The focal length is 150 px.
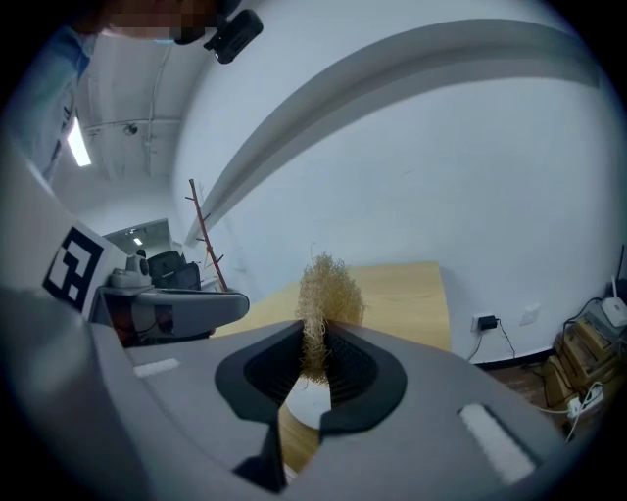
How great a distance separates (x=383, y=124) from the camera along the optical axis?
395 millimetres

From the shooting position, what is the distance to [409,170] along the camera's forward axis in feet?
1.33

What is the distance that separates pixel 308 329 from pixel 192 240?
10.028 feet

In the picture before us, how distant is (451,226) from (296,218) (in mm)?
651

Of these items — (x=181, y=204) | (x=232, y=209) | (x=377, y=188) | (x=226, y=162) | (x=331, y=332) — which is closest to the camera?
(x=331, y=332)

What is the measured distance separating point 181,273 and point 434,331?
1.47 m

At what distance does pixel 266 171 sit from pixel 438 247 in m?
0.88

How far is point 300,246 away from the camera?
777mm

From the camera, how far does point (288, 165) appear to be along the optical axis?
2.196ft

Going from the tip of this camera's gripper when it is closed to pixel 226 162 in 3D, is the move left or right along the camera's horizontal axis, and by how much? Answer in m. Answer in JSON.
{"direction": "left", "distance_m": 0.505}

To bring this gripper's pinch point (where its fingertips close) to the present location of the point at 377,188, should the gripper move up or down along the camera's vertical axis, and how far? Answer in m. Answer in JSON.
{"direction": "up", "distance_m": 0.269}

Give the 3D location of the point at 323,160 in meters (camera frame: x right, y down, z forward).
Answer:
(0.039, -0.368, 0.565)

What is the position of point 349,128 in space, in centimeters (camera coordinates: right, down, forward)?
(13.2, -45.7, 46.3)

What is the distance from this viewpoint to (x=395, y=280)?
40.7 centimetres

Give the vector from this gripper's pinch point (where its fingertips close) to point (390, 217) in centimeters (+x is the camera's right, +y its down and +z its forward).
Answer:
(27.8, -16.4, 38.1)

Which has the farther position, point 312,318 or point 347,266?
point 347,266

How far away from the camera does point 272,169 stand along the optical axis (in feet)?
2.41

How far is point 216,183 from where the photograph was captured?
0.88 m

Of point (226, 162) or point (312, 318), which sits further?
point (226, 162)

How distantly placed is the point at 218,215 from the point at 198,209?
0.24 m

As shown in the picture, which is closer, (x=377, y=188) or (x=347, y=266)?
(x=377, y=188)

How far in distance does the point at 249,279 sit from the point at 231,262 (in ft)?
1.08

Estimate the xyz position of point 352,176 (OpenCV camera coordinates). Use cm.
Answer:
(14.4, -27.6, 52.3)

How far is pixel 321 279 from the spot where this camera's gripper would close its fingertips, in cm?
3.3

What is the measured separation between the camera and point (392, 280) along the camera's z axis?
1.354 feet

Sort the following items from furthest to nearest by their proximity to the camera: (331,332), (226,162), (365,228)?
(226,162), (365,228), (331,332)

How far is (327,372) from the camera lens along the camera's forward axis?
90 mm
